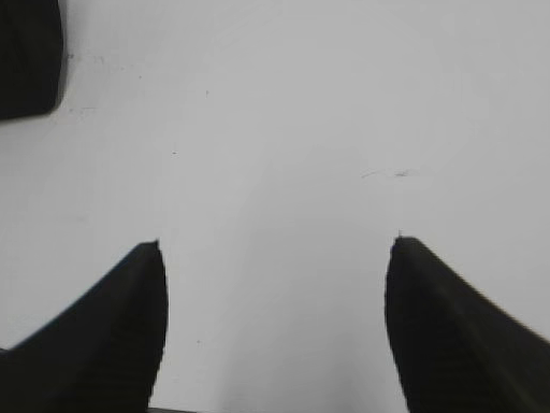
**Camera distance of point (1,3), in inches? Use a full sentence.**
The distance from the camera to point (1,3) is 12.9in.

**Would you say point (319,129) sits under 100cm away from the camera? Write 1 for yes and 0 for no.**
1

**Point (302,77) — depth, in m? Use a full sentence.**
The distance from the camera to point (302,77) is 0.432m.

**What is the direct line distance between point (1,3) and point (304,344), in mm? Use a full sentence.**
The distance separating point (1,3) and point (304,344) is roughly 282mm.

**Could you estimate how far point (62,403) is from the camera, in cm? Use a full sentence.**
Measured from the camera, point (62,403) is 6.6cm away.

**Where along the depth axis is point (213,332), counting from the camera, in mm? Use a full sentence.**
In this image, the depth of point (213,332) is roughly 327mm.

